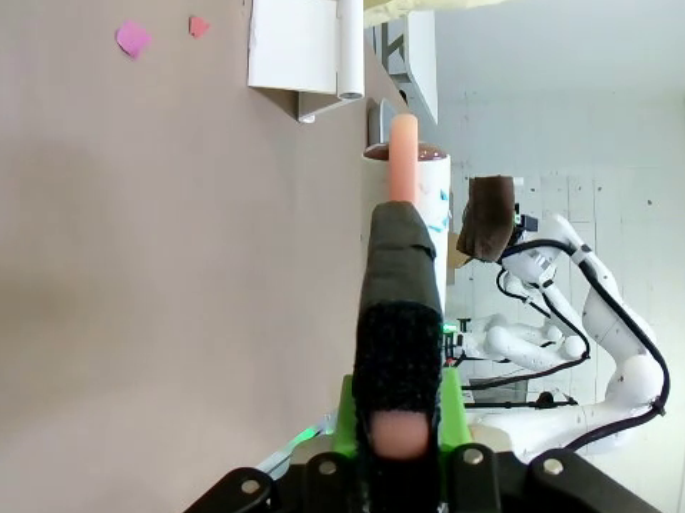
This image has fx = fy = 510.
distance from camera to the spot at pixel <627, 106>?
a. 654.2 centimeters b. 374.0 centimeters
b.
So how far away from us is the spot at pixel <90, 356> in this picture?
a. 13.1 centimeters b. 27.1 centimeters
b.
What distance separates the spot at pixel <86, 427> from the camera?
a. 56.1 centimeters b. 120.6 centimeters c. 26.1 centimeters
c.
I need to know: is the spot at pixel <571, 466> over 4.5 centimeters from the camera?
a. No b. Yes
b.
